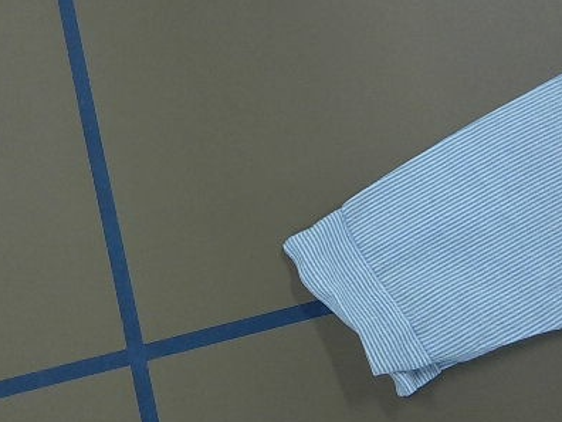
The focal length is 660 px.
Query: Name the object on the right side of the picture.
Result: A striped sleeve
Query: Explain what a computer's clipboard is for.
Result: A clipboard temporarily holds copied or cut data so it can be pasted elsewhere.
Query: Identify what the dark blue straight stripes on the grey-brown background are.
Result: They are lines marked on the surface, crossing each other.
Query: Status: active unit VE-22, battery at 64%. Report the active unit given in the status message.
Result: The active unit is VE-22.
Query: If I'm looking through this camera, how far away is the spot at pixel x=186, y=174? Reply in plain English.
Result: The distance from the camera to the spot at pixel x=186, y=174 comes out to 42.0 cm.
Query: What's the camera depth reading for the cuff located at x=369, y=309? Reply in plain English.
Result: The photo places the cuff located at x=369, y=309 at a depth of 39.5 cm.
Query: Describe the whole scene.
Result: A light blue and white striped sleeve with a cuff reaches in from the right, lying on a plain grey-brown surface. Dark blue lines cross on the surface toward the lower left. Nothing else is lying on the surface.
